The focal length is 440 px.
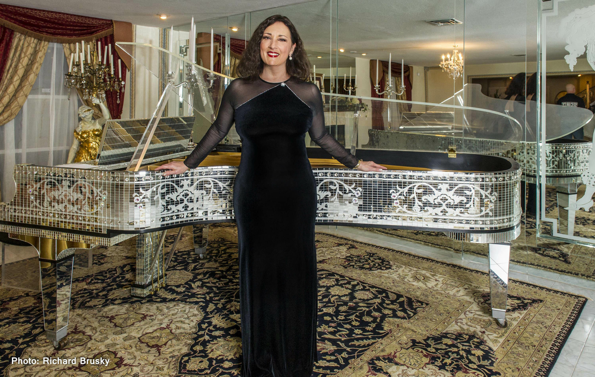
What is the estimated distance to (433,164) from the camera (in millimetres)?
3025

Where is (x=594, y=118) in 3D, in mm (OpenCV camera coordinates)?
(2183, -516, 3270)

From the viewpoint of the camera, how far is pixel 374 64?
14.3 ft

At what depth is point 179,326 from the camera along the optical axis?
259 cm

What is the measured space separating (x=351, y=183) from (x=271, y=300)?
74 cm

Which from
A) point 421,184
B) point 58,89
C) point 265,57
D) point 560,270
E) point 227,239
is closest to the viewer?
point 265,57

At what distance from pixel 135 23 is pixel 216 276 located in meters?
4.02

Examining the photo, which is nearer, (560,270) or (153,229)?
(153,229)

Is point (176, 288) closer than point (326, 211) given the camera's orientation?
No

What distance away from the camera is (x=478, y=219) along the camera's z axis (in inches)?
88.5

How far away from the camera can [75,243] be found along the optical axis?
223 cm

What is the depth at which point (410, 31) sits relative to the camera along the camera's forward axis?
404 cm

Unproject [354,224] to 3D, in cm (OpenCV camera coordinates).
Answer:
(30, 19, 232)

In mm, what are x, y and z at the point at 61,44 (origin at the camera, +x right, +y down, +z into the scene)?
(-2810, -1710, 5297)

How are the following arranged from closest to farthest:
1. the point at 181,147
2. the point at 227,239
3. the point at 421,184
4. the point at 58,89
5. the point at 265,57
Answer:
the point at 265,57, the point at 421,184, the point at 181,147, the point at 227,239, the point at 58,89

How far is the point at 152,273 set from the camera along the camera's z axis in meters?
3.04

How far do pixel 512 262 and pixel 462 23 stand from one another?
6.70ft

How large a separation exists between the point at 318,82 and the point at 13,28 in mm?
3302

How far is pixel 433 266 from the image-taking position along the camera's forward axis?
3760 millimetres

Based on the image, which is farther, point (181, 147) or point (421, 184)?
point (181, 147)

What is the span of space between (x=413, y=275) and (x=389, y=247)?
0.80 m

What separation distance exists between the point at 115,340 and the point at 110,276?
1.12m

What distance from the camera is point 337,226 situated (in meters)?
5.14
